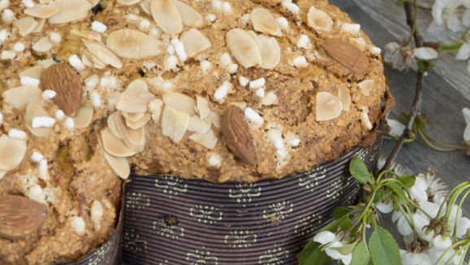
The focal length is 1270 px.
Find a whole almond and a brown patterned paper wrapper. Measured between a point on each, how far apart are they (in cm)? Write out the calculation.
Whole almond: pixel (15, 216), depth ≈ 43.6 cm
Brown patterned paper wrapper: pixel (232, 221), depth ≈ 48.0 cm
Offset in the image plane ≈ 7.4 cm
Depth offset = 48.0 − 43.6 = 4.4 cm
Straight-line distance = √(offset in the image plane² + depth offset²) = √(7.4² + 4.4²) = 8.6 cm
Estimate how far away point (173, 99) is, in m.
0.462
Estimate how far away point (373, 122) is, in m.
0.492
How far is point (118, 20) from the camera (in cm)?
47.3
